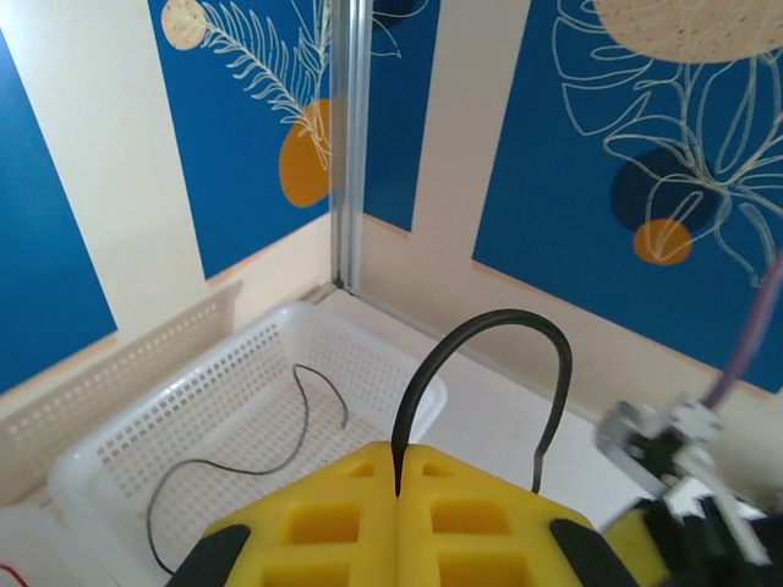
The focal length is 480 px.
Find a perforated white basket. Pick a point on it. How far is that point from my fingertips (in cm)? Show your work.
Where the fingertips would meet: pixel (400, 471), depth ≈ 9.4 cm
Perforated white basket: pixel (233, 410), depth ≈ 62.0 cm
Ahead = object depth - fingertip depth = 62.0 - 9.4 = 52.6 cm
Right of the fingertips ≈ -20.7 cm
Down from the fingertips ≈ 11.7 cm
Distance = sqrt(ahead^2 + right^2 + down^2) = sqrt(52.6^2 + (-20.7)^2 + 11.7^2) = 57.7 cm
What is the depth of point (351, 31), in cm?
63.3
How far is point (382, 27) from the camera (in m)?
0.64
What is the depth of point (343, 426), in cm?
62.8
